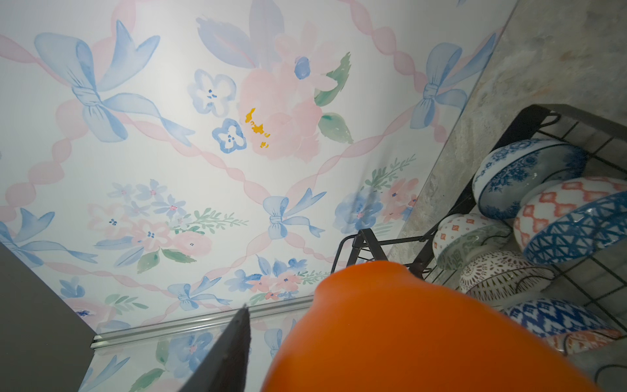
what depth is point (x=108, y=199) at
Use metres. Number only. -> 0.44
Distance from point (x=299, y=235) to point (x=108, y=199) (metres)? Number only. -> 0.43
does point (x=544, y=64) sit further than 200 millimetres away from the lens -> Yes
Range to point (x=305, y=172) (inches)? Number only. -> 19
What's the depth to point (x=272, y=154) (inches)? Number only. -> 17
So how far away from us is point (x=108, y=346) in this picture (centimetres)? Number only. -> 69
